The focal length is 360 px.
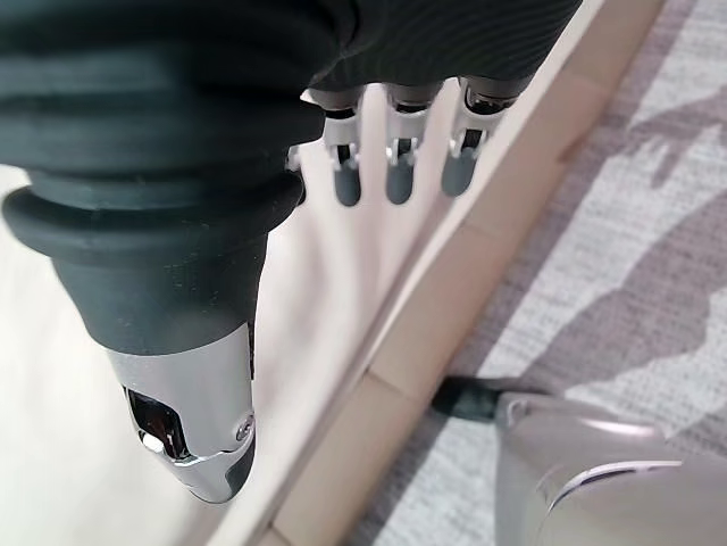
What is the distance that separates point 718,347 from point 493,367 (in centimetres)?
28.5

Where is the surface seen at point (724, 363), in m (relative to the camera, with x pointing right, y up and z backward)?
(0.500, -0.097, -0.468)

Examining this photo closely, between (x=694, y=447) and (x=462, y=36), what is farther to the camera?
(x=694, y=447)

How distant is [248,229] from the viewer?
0.057 m

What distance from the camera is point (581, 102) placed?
1.349 ft

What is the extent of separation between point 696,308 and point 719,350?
0.198 feet

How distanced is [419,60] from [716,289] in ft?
2.086

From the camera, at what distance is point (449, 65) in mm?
90

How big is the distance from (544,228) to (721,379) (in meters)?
0.300

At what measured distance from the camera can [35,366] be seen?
0.967 ft

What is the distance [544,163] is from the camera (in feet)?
1.315

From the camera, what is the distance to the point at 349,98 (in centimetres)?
13.4

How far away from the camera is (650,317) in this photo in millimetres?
505

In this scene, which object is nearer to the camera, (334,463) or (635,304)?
(334,463)

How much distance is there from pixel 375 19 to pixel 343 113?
0.281ft

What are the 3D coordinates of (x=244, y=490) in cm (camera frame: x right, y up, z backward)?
(-9.3, -18.4, -33.0)

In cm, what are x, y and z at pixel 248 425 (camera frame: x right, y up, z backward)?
(-2.2, -3.0, -8.0)

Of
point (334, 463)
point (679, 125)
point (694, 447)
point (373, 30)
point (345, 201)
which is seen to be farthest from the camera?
point (679, 125)

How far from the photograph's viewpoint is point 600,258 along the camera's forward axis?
0.540 m

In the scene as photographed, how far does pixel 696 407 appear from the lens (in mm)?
467

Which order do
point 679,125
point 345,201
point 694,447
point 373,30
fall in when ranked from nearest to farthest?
point 373,30
point 345,201
point 694,447
point 679,125

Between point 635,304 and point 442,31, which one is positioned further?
point 635,304

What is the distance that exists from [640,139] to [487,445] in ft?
1.732
